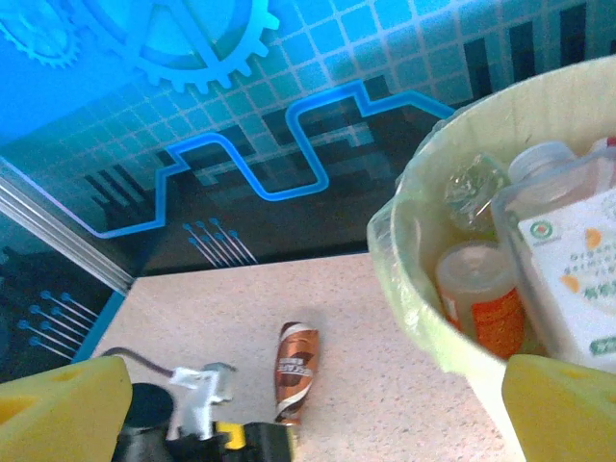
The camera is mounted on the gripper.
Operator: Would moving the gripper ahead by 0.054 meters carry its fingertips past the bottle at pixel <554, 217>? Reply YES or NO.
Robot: NO
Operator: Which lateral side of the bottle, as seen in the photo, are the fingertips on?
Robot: left
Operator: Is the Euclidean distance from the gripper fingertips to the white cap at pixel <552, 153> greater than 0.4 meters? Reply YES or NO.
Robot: NO
